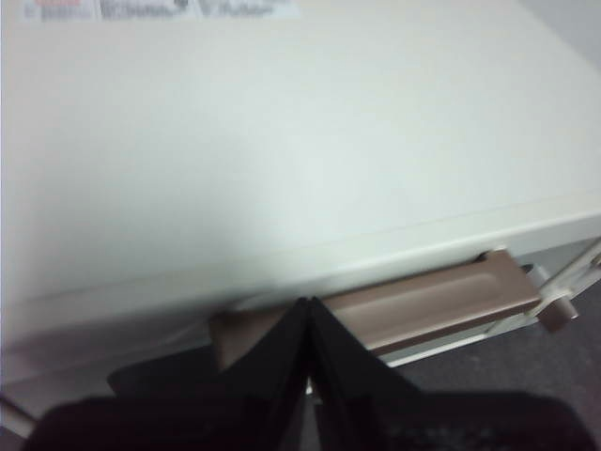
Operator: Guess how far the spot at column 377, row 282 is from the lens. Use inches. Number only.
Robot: 6.9
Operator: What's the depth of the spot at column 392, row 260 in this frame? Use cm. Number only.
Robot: 17.0
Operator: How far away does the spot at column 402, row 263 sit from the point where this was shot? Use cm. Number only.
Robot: 17.2
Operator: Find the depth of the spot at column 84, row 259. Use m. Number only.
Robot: 0.150
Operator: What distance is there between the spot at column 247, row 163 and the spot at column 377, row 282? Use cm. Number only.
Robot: 7.7
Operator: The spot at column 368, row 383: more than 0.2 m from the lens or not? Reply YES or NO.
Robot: NO
